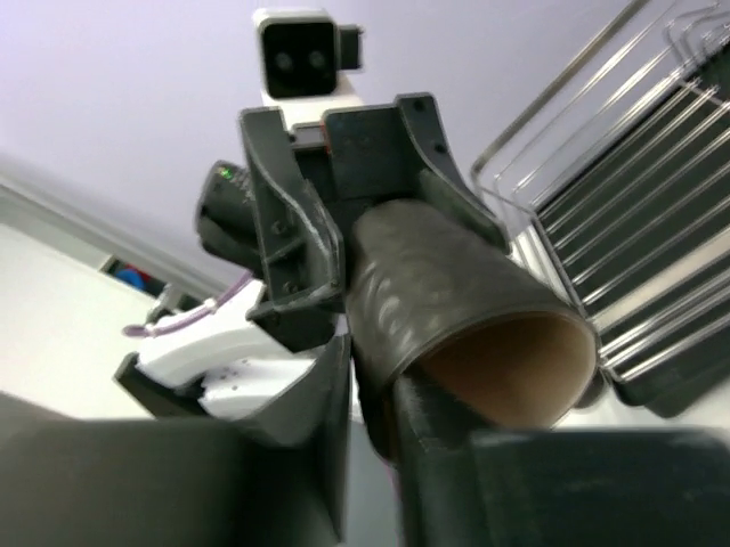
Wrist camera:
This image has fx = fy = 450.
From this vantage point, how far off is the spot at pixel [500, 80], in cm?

56.2

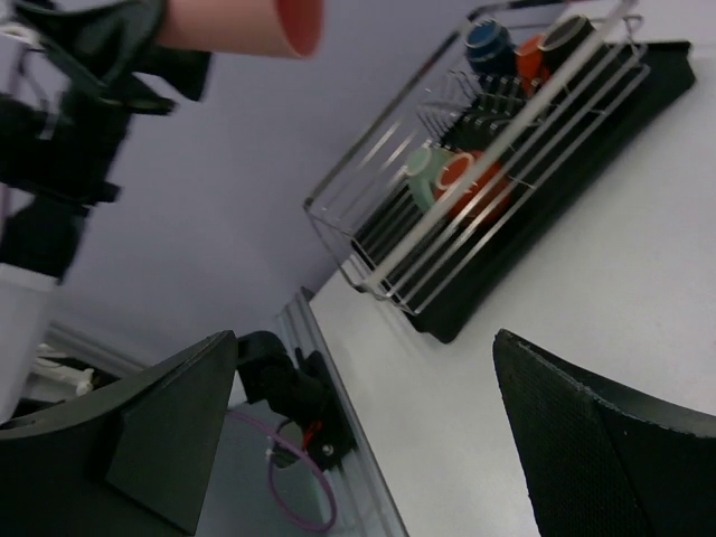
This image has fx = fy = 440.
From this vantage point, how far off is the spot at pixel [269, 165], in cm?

74.0

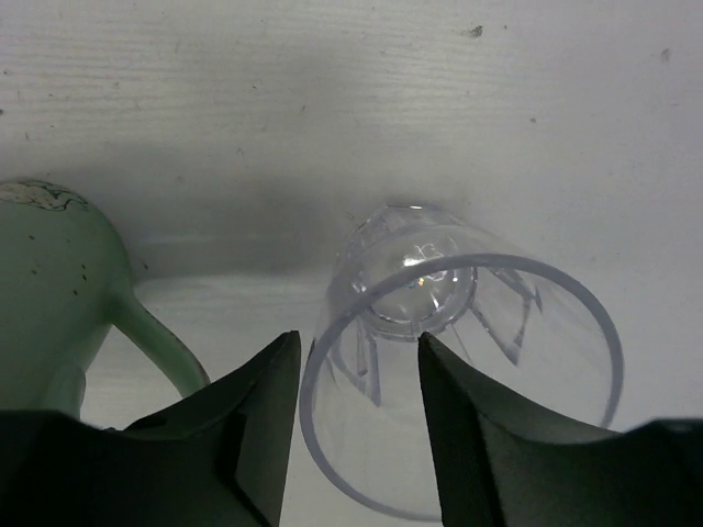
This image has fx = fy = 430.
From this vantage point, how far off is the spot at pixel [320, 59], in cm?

15.7

